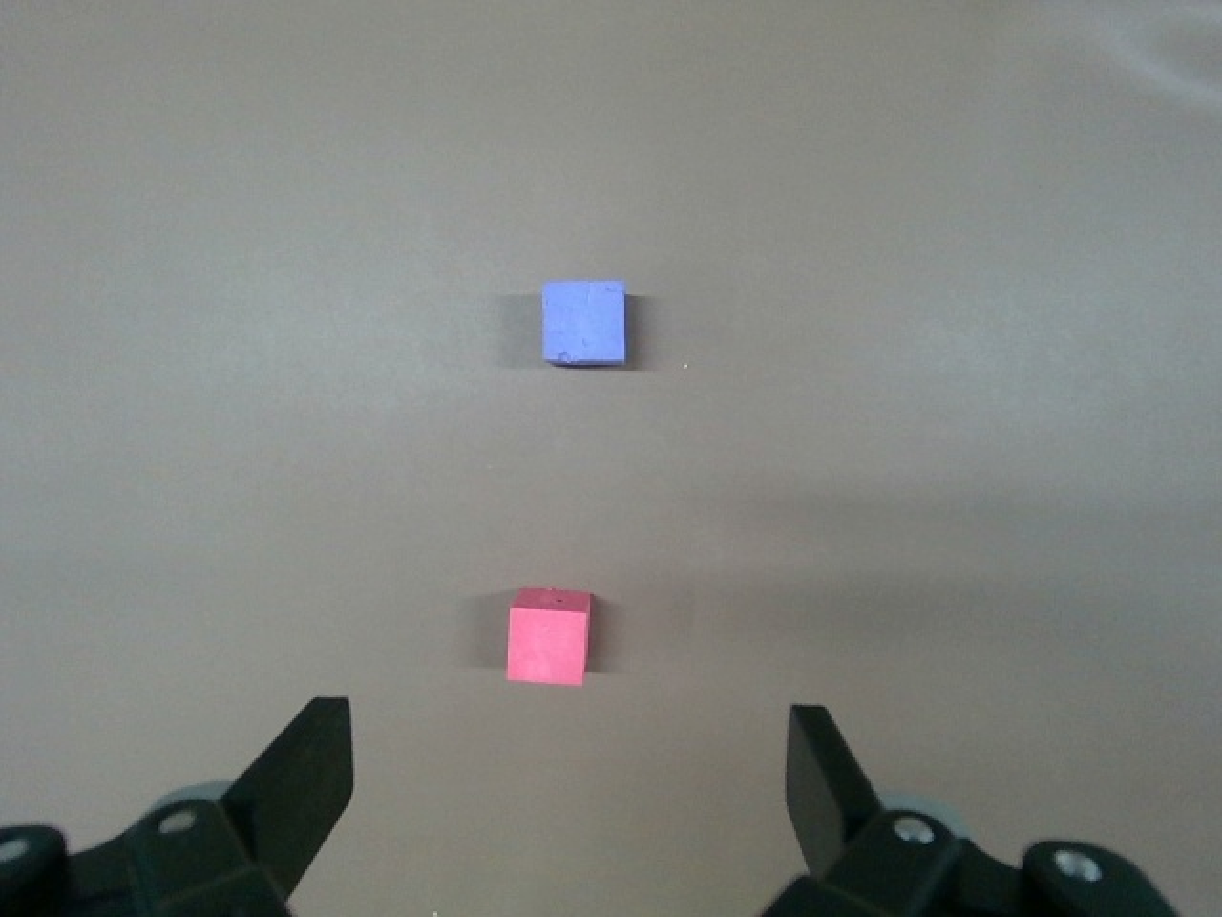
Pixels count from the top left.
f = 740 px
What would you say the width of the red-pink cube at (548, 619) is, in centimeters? Probably around 6.1 cm.
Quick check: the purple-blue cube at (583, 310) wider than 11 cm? No.
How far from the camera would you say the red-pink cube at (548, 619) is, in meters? About 0.573 m.
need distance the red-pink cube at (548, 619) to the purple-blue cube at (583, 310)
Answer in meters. The distance is about 0.237 m.
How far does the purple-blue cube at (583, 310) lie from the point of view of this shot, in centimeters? Its depth is about 55.1 cm.
